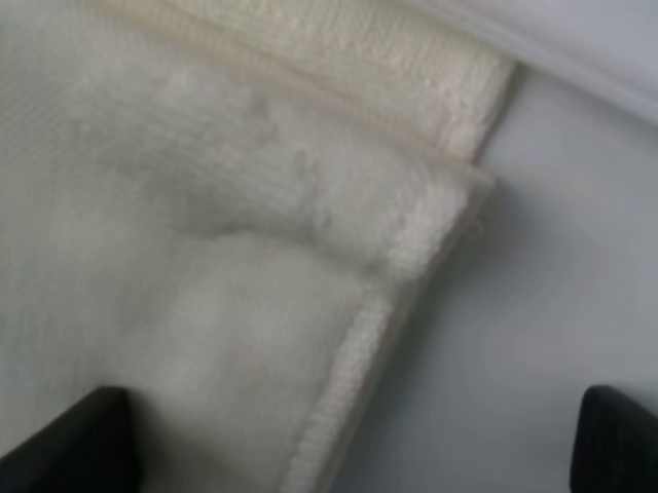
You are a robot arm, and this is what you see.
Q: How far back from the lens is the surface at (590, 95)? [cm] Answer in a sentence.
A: Measured from the camera, the surface at (590, 95) is 10.9 cm away.
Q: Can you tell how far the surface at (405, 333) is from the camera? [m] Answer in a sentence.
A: The z-distance from the camera to the surface at (405, 333) is 0.123 m.
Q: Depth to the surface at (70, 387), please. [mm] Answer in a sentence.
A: Relative to the camera, the surface at (70, 387) sits at a depth of 126 mm.
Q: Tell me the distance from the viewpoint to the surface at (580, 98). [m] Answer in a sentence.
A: The surface at (580, 98) has a depth from the camera of 0.109 m.
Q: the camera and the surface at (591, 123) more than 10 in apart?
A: nope
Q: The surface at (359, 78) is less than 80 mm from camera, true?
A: nope
